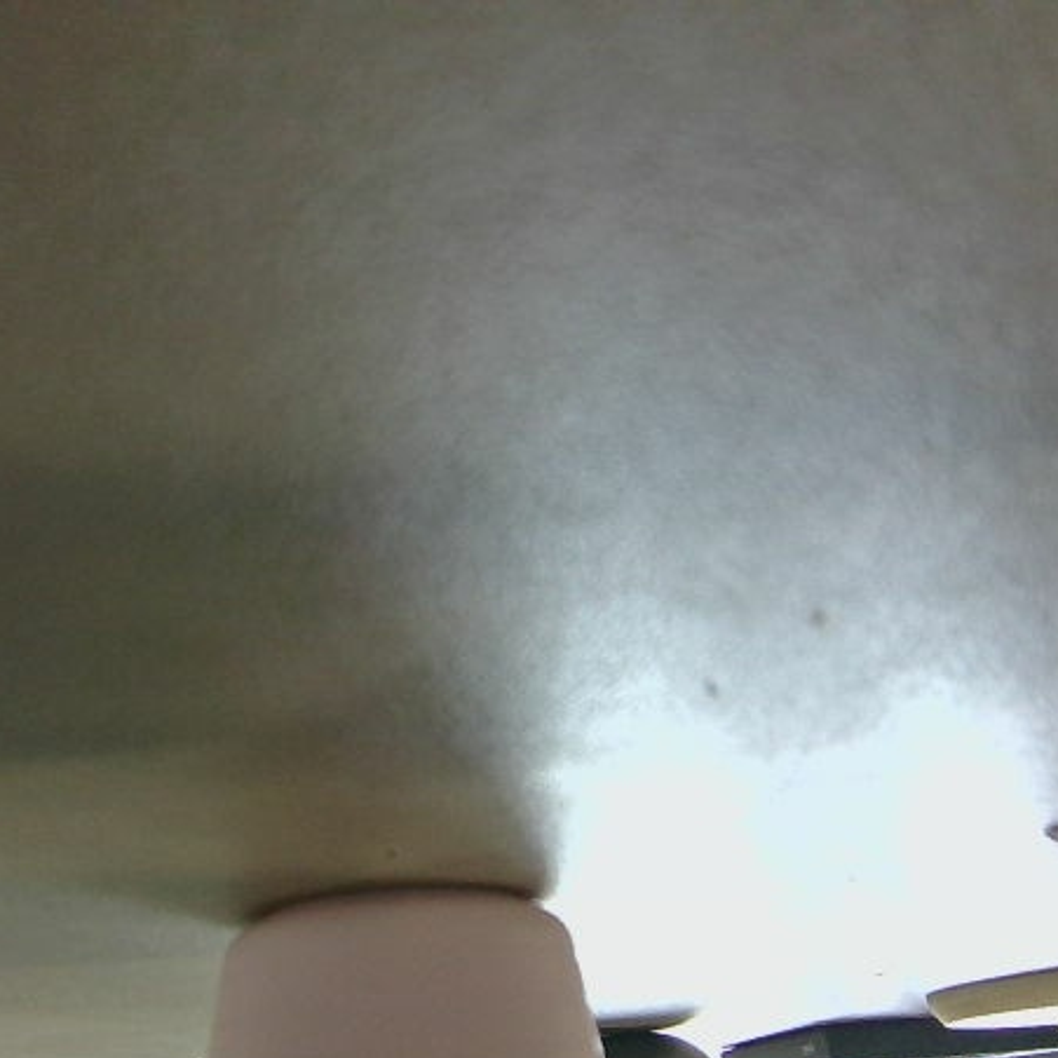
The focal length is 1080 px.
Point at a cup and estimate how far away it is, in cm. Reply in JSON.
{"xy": [397, 1012], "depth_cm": 14.6}
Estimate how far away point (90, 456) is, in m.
0.055
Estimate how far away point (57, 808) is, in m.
0.111
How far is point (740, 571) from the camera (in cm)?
7.2
